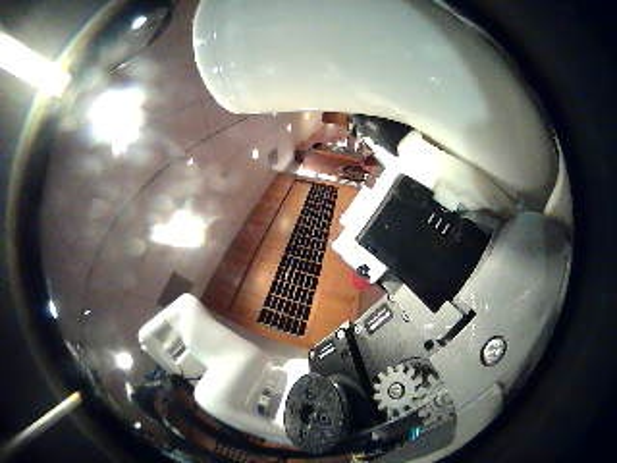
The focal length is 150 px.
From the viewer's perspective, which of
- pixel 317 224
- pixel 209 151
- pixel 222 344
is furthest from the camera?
pixel 317 224

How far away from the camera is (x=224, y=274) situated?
9.269 feet

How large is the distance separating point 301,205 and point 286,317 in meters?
2.80

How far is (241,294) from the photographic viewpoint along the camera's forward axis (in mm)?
2642

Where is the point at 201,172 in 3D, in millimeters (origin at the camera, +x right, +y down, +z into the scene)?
(-1736, -901, 1983)

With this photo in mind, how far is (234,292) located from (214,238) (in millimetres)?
1176

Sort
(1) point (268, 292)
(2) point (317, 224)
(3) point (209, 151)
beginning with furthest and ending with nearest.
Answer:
1. (2) point (317, 224)
2. (1) point (268, 292)
3. (3) point (209, 151)

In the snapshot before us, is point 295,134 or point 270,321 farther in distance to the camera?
point 295,134

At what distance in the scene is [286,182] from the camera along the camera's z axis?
4570mm

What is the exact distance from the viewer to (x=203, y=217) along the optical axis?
2296 millimetres

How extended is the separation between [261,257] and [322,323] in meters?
1.86

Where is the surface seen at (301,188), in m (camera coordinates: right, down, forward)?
(-0.169, -1.224, 4.452)

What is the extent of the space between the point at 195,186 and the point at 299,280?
8.508ft

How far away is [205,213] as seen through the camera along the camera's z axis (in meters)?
2.32

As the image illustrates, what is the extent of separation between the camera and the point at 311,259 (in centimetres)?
316.9

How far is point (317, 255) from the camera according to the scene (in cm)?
323.0

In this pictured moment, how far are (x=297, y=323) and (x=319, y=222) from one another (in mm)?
2374

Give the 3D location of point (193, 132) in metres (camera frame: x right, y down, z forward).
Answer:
(-1.675, -1.410, 1.544)

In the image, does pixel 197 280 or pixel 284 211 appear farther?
pixel 284 211

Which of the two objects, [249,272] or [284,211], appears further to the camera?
[284,211]

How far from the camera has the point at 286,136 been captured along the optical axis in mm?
4233

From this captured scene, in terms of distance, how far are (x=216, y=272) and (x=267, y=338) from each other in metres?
1.74

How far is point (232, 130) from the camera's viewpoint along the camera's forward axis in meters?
2.25
